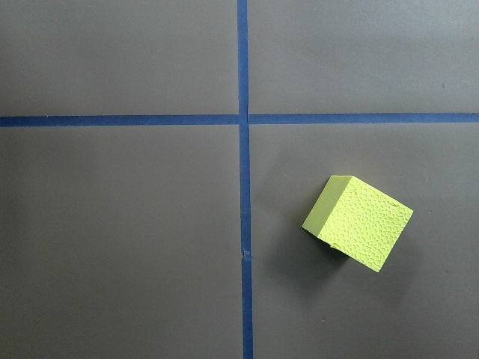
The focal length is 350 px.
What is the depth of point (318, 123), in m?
0.35
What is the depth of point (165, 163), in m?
0.34
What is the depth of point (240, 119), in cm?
34.4
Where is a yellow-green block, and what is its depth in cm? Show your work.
Pixel: (355, 217)
Opposite edges: (319, 197), (395, 241)
Size in the image = sqrt((395 - 319)^2 + (241 - 197)^2) = 88 px
Real size ≈ 7.8 cm
Distance = focal length * real size / size in the image = 350 * 7.8 / 88 = 31.0 cm
